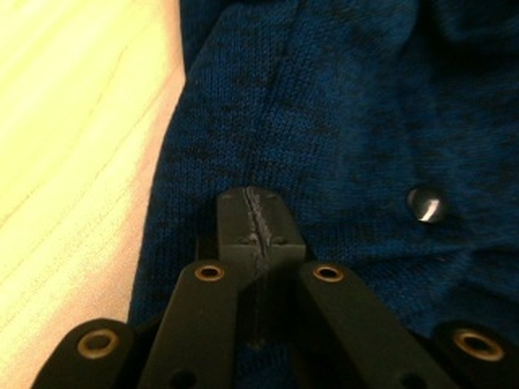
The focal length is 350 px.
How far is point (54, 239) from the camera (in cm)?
12.4
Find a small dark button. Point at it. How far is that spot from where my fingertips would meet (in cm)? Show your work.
Where the fingertips would meet: at (245, 218), depth: about 11.4 cm
Small dark button: at (425, 205), depth: about 11.7 cm
Ahead = object depth - fingertip depth = 11.7 - 11.4 = 0.3 cm
Right of the fingertips: about 6.1 cm
Down from the fingertips: about -0.4 cm
Total distance = sqrt(ahead^2 + right^2 + down^2) = sqrt(0.3^2 + 6.1^2 + (-0.4)^2) = 6.1 cm
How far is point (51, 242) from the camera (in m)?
0.12
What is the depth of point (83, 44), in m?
0.14
